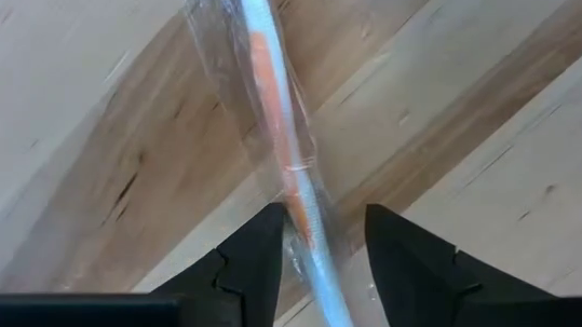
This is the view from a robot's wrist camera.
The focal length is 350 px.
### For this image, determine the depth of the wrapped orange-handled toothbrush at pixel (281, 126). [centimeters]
9.5 cm.

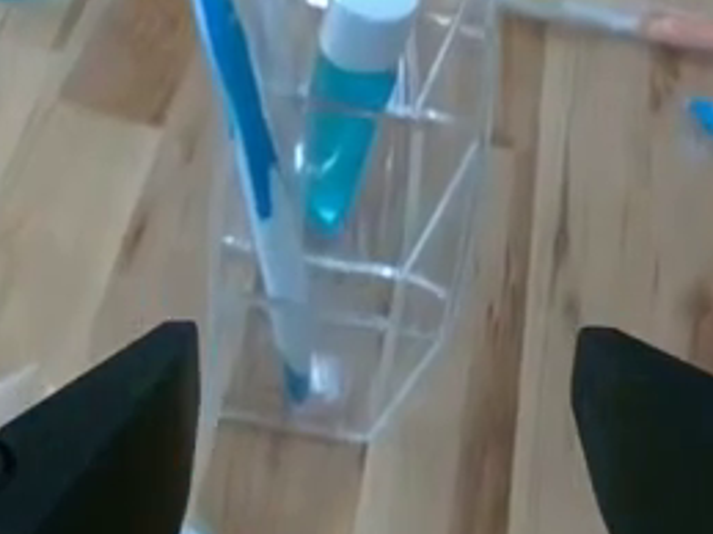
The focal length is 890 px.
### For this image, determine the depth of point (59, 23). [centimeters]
31.7 cm.

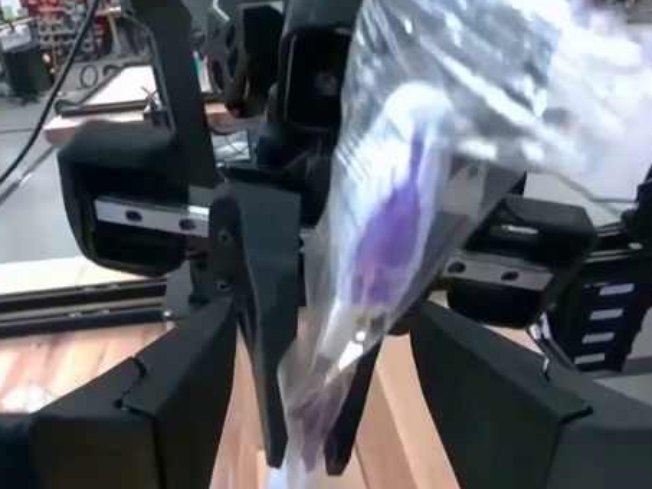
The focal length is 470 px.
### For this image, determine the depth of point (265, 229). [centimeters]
14.2 cm.

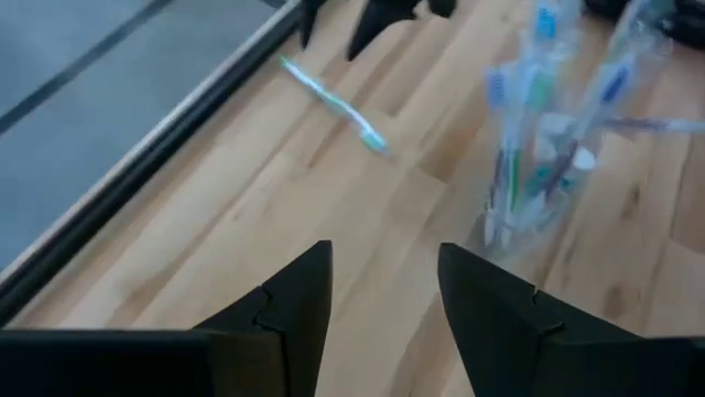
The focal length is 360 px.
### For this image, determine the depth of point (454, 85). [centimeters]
45.6 cm.

